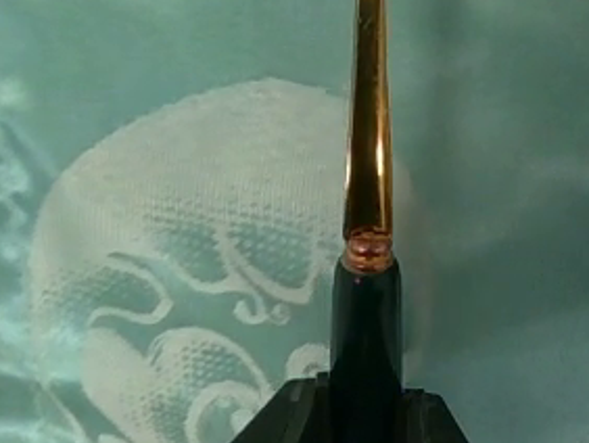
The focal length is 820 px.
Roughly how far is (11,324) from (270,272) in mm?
67

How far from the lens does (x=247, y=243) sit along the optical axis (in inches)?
6.49

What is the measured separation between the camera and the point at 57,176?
17.1 centimetres

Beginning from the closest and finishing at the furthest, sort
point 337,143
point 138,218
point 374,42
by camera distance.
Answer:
point 374,42 < point 337,143 < point 138,218

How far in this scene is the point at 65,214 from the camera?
17.5 centimetres

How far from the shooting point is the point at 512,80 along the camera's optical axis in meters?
0.135

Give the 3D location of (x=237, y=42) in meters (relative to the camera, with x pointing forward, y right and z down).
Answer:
(0.146, -0.009, -0.030)

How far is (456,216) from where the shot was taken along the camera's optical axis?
0.488ft

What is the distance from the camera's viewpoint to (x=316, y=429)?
12.0cm

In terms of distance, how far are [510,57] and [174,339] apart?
0.094 meters

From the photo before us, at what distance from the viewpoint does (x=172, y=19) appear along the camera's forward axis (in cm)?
14.8

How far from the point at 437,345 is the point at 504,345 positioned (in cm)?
1.3

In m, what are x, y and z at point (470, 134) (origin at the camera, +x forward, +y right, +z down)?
(0.142, 0.031, -0.015)

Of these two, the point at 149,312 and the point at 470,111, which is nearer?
the point at 470,111

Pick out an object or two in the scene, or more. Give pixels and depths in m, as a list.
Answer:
- gold utensil [368,80]: 0.127 m

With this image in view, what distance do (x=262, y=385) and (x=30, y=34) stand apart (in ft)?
0.274

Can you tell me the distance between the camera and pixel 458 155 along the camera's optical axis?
144 millimetres

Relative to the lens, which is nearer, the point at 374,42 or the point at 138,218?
the point at 374,42
